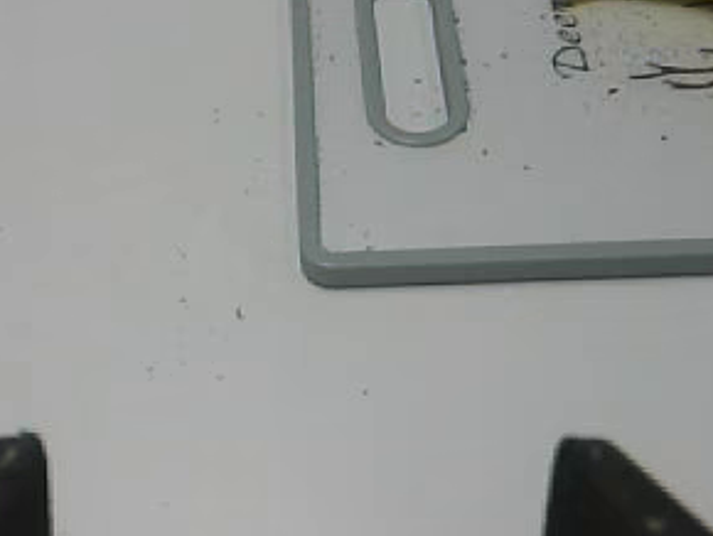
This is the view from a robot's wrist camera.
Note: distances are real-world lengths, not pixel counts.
Straight-line distance, point column 138, row 141 to point column 426, row 320: 0.136m.
Between point column 67, row 67 and point column 662, row 527, the object deeper in the scene is point column 67, row 67.
Point column 188, row 229 sits 0.435m from the camera.
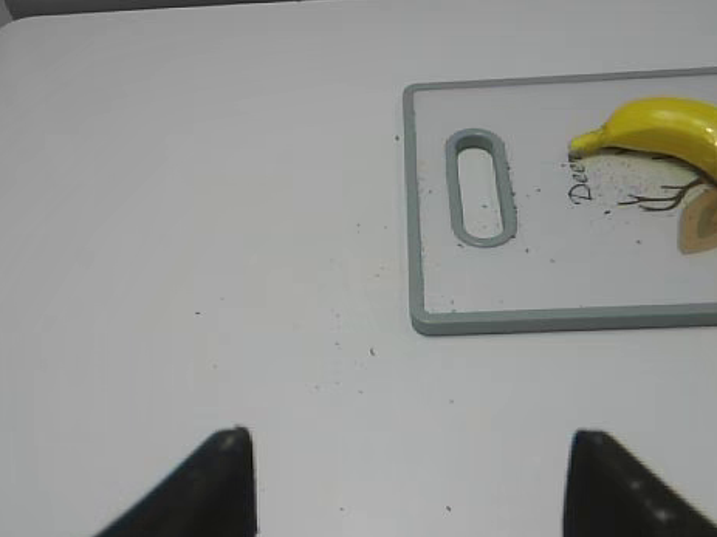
Straight-line distance, point column 68, row 265 to point column 541, row 150: 0.309m.
Between point column 471, row 409 and point column 641, row 212, the object deeper in the scene is point column 641, row 212.
Point column 226, row 283 sits 0.456m from the camera.
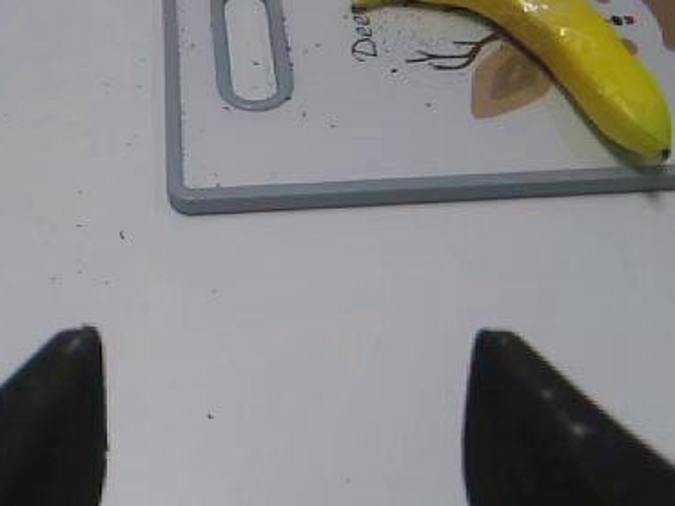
Straight-line distance, point column 285, row 4 to point column 450, row 95: 0.110m.
Between point column 369, row 399 and point column 316, row 26, the object deeper in the scene is point column 316, row 26.
Point column 35, row 82 sits 0.452m from the camera.
